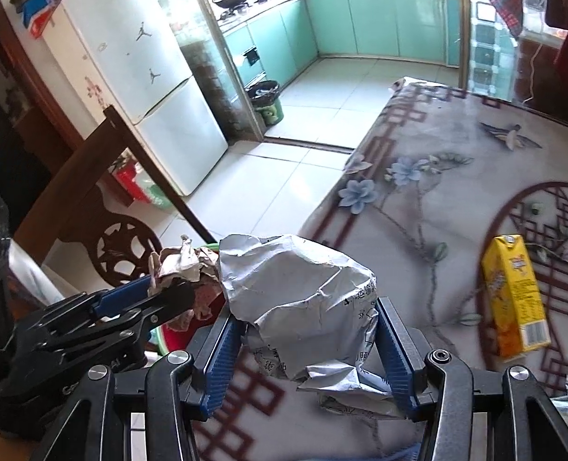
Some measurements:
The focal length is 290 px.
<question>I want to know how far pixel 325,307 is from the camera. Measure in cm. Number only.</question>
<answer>9.8</answer>
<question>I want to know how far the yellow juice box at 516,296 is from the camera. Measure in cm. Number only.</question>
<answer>20.7</answer>
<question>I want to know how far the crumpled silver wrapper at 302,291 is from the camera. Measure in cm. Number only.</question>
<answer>10.4</answer>
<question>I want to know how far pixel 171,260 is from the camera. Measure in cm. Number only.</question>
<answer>17.7</answer>
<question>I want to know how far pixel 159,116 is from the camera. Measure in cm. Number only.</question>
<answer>140.7</answer>
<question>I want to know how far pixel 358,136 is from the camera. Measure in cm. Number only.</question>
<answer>165.0</answer>
